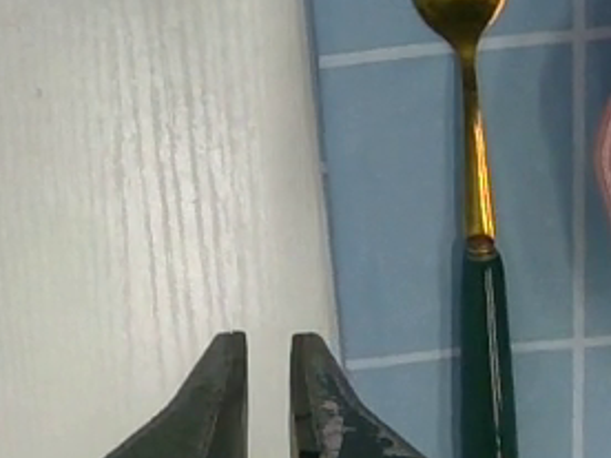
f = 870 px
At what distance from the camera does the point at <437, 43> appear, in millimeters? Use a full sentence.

Seen from the camera, the point at <437, 43> lies at a depth of 210 mm.

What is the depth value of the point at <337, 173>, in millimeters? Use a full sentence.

The camera is separated from the point at <337, 173> by 220 mm.

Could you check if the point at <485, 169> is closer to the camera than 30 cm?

yes

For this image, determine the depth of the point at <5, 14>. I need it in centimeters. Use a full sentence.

The point at <5, 14> has a depth from the camera of 21.1 cm.

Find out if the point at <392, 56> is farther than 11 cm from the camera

yes

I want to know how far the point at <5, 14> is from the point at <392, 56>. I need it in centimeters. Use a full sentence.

The 3D distance between the point at <5, 14> and the point at <392, 56> comes to 9.6 cm.

